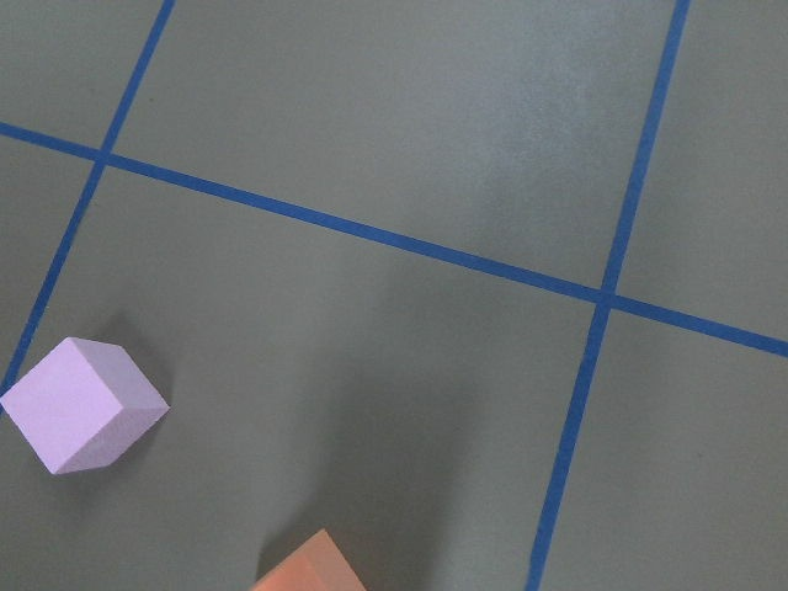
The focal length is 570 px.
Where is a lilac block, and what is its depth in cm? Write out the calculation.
Pixel: (86, 403)
Endpoints: (42, 361), (124, 451)
Size in pixels = √((124 − 42)² + (451 − 361)²) = 122 px
Physical size ≈ 8.4 cm
Distance from the camera = focal length × physical size ÷ size in pixels = 570 × 8.4 ÷ 122 = 39.2 cm
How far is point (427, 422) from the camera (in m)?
0.391
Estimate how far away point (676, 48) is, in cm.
42.1
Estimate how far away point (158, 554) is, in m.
0.395
